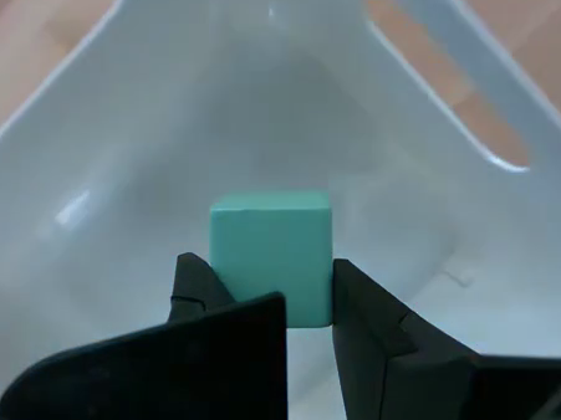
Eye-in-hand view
Query: Depth of the white tray at (x=78, y=195) from the viewer in cm? Roughly is fine. Tell me briefly.
Result: About 16 cm from the camera.
Query: Give me the range from the camera to pixel (x=219, y=95). [cm] Roughly is fine. Tell me briefly.
Result: Somewhere near 15 cm.
Query: Is it pixel (x=378, y=5) or pixel (x=310, y=206) that's farther from the camera? Answer in a sentence.
Result: My answer is pixel (x=378, y=5).
Query: Tell me the distance from the viewpoint to pixel (x=358, y=88). [cm] Roughly is fine. Tell me briefly.
Result: About 15 cm from the camera.
